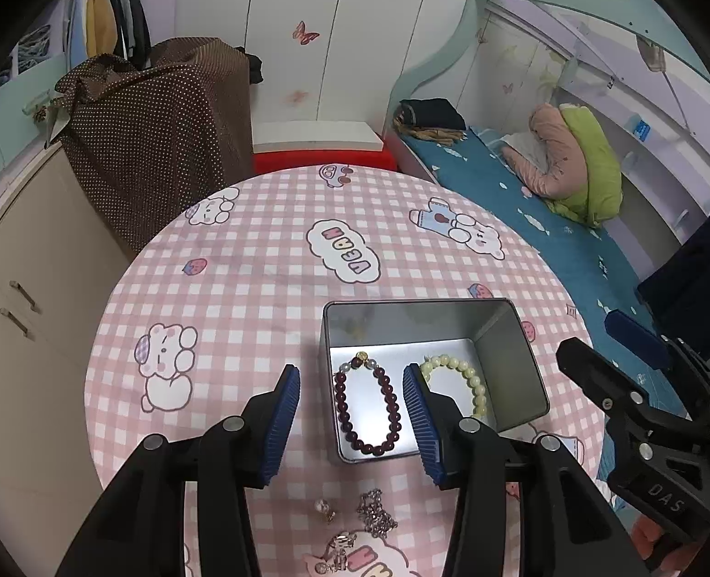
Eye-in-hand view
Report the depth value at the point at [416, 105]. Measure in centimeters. about 118.1cm
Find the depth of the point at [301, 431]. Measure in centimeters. about 18.2cm
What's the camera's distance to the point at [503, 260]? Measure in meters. about 0.333m
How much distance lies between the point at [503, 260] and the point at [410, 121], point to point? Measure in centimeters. about 115.6cm
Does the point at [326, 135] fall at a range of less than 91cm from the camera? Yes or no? no
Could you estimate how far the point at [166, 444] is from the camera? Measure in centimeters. about 6.0cm
